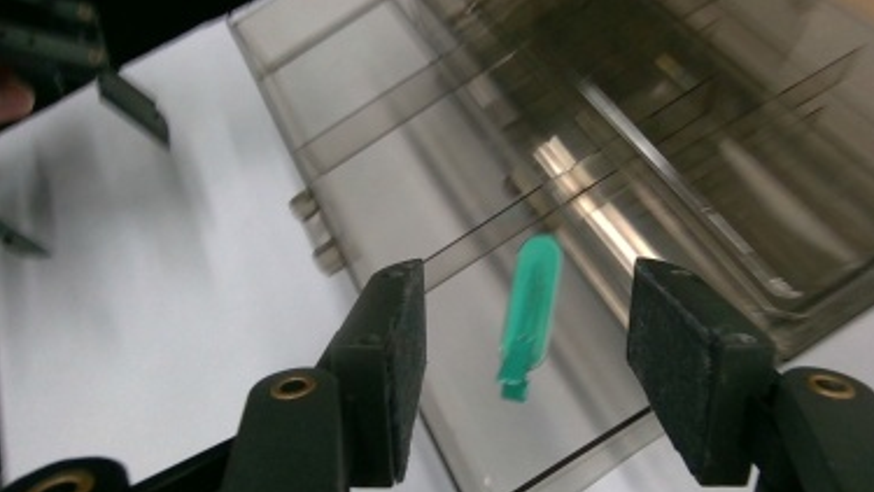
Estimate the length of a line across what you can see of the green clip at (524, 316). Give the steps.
True size ≈ 1.3 cm
Opposite edges: (509, 314), (550, 321)
Apparent size = √((550 − 509)² + (321 − 314)²) = 42 px
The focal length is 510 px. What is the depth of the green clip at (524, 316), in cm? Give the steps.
Depth = focal length × true size / apparent size = 510 × 1.3 / 42 = 15.8 cm
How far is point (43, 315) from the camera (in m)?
0.28
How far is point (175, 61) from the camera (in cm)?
36.4
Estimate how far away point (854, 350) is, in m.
0.20
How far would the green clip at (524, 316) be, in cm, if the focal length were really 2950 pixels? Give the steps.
Depth = focal length × true size / apparent size = 2950 × 1.3 / 42 = 91.3 cm
